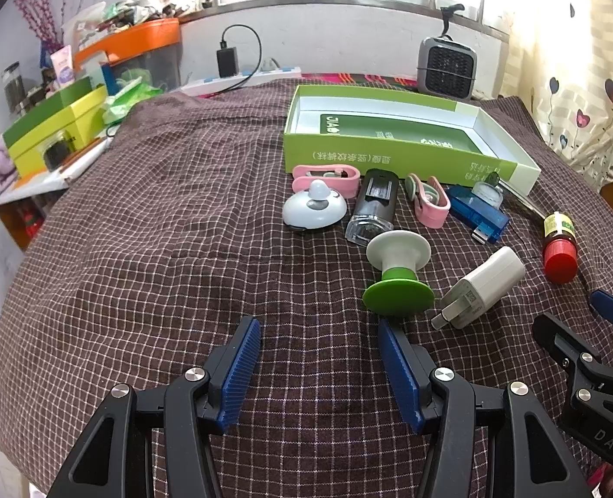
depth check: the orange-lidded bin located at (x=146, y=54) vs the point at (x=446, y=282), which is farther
It's the orange-lidded bin located at (x=146, y=54).
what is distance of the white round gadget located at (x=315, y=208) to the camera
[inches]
Maybe 6.0 in.
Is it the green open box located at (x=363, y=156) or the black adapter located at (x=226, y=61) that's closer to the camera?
Pretty sure it's the green open box.
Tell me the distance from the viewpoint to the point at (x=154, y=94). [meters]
The point at (x=154, y=94) sits about 0.460 m away.
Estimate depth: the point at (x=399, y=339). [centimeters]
That's 9.5 cm.
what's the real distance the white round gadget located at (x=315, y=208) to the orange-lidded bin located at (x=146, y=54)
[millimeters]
About 629 mm apart.
